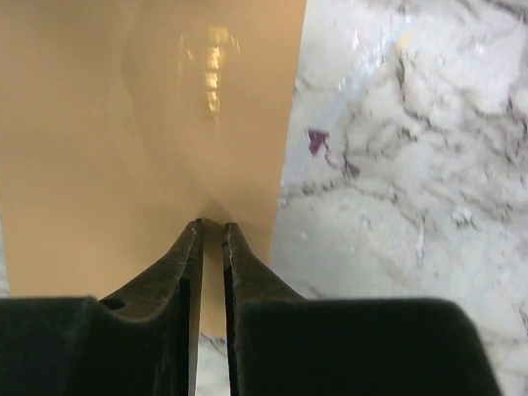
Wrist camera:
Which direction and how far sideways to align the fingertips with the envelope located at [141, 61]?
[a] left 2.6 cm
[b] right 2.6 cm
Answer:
a
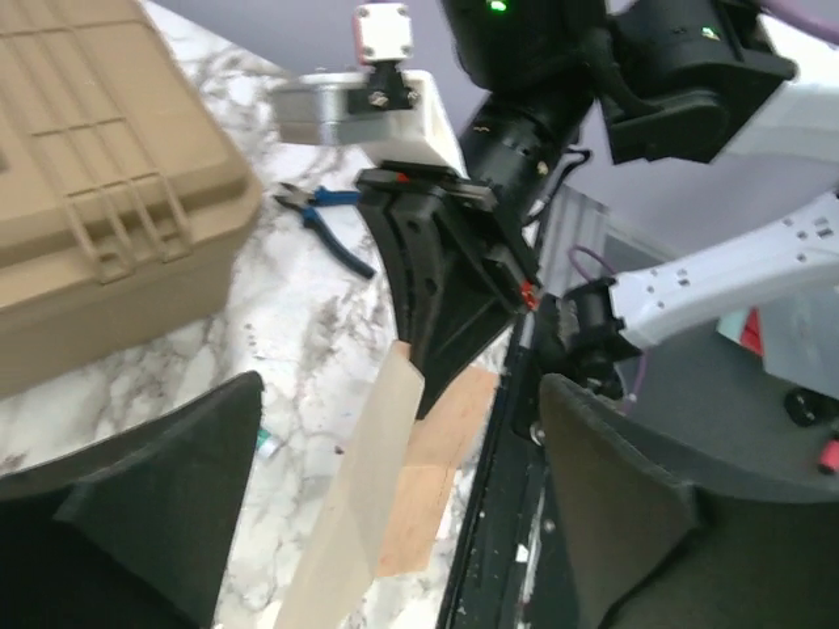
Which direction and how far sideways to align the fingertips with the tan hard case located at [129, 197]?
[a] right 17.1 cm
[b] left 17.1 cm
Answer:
b
